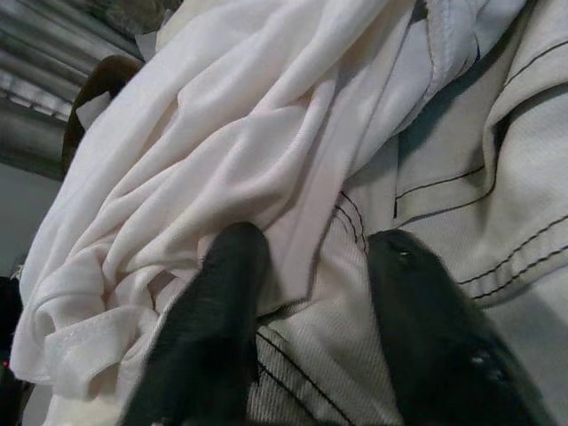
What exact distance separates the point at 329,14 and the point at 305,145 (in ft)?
0.112

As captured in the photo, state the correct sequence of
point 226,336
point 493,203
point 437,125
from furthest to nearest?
point 437,125, point 493,203, point 226,336

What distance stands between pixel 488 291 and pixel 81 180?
0.147m

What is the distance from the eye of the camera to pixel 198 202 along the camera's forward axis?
10.6cm

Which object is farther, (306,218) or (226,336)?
(306,218)

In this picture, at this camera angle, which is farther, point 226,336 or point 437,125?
point 437,125

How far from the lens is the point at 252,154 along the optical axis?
10.2 centimetres

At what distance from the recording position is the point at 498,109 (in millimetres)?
88

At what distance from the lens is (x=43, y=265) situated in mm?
143

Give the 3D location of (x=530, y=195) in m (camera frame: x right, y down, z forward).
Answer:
(0.053, -0.004, 0.077)

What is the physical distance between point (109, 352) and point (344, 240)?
0.080 m

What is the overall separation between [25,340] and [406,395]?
137 mm

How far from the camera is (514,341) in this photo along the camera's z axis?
0.078 m

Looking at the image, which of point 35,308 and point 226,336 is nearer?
point 226,336

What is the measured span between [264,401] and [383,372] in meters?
0.030

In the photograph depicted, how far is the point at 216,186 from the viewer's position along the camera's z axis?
103 millimetres

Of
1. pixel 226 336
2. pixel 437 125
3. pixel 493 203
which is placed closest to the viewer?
pixel 226 336

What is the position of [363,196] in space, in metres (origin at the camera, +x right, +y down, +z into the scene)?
(0.025, -0.006, 0.115)

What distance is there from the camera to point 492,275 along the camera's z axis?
0.279 feet

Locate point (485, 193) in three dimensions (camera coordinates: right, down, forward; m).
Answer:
(0.056, -0.006, 0.100)

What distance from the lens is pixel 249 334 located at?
0.232 feet

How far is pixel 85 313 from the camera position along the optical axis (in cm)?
12.0

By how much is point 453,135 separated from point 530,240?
53 mm
